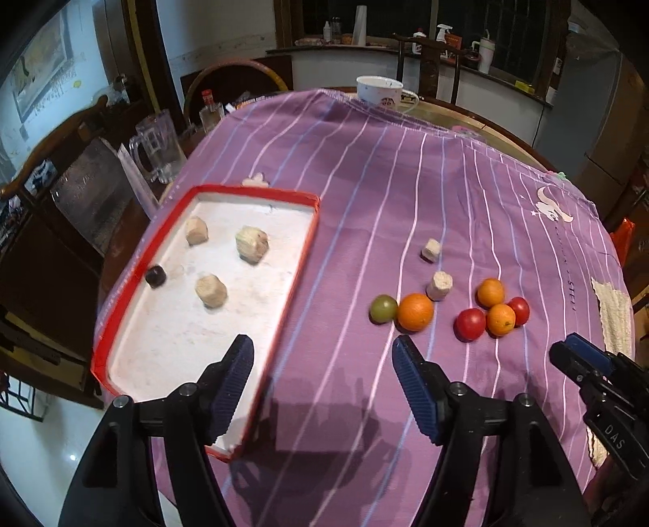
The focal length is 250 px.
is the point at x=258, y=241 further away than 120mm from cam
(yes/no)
yes

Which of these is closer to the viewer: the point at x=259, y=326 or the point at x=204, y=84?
point at x=259, y=326

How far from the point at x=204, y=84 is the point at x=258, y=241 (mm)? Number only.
1709

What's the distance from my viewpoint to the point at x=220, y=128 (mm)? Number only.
385

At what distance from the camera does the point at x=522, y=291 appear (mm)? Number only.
247

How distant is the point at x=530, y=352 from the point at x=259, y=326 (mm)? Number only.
307

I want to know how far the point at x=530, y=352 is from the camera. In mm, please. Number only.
204

